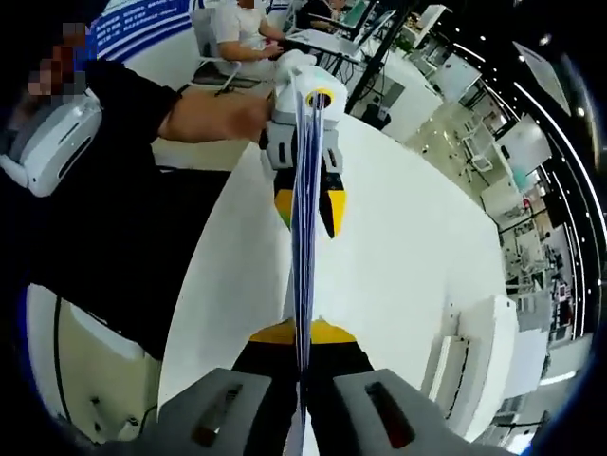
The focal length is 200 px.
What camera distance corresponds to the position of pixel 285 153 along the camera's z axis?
19.7cm

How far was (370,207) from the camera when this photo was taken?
0.416 metres

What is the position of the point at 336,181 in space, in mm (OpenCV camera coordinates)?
(36, -53, 208)

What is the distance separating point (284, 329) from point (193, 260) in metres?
0.239

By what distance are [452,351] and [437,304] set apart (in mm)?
157

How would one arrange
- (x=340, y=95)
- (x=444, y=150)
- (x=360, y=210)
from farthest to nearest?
(x=444, y=150)
(x=360, y=210)
(x=340, y=95)

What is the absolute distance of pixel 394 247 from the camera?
39.8 cm

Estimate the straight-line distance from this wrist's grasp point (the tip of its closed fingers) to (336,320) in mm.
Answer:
208

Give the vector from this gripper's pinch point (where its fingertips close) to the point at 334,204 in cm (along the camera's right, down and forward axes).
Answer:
(2.1, -8.2, 7.3)

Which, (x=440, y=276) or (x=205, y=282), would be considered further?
(x=440, y=276)

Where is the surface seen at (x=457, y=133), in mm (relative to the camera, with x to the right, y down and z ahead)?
(3549, -2236, 3123)

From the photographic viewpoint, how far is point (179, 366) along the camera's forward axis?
0.207 meters

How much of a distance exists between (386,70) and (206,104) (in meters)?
1.800

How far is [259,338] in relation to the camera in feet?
0.285

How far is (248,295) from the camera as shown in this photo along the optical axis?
283mm

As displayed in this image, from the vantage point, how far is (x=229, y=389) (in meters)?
0.048

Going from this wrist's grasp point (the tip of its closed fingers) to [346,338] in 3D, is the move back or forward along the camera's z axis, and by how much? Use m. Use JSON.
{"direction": "back", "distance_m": 0.043}

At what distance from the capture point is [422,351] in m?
0.329

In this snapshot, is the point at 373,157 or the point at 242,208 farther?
the point at 373,157

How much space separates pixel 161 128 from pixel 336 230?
1.276ft

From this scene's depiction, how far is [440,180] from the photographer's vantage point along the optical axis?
1.890 ft

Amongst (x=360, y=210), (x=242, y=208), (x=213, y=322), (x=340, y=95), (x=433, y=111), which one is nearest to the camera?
(x=340, y=95)

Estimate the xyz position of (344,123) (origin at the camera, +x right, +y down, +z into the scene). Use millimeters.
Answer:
(121, -307, 505)

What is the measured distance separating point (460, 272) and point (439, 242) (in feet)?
0.436

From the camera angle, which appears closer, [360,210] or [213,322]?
[213,322]

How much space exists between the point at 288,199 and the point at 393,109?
2.025 meters

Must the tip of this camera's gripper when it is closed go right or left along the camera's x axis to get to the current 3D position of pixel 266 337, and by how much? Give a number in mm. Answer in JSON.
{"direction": "left", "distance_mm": 29}
